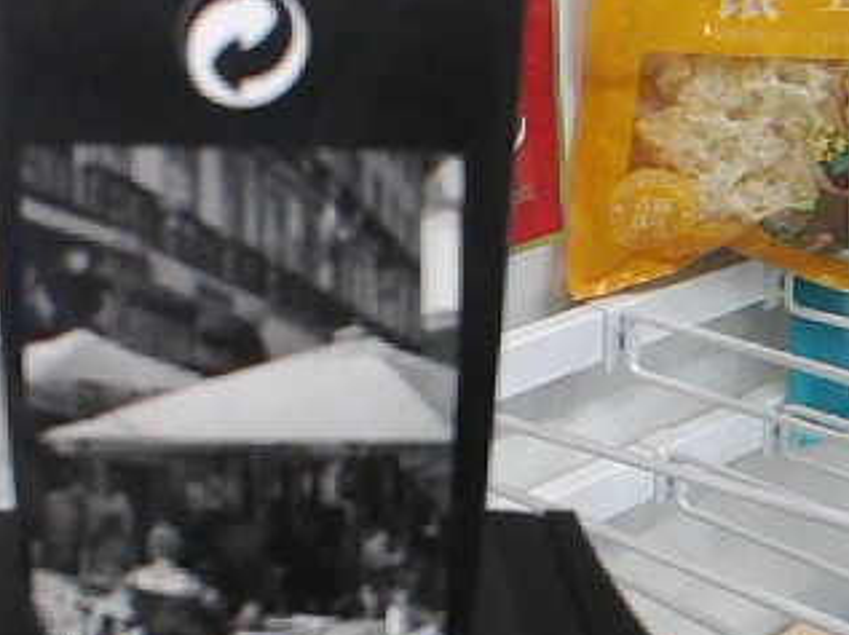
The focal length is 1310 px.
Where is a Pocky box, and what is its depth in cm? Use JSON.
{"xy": [258, 22], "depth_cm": 7.3}
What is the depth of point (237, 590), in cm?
8.5
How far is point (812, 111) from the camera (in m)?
0.678
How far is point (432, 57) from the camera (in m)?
0.074
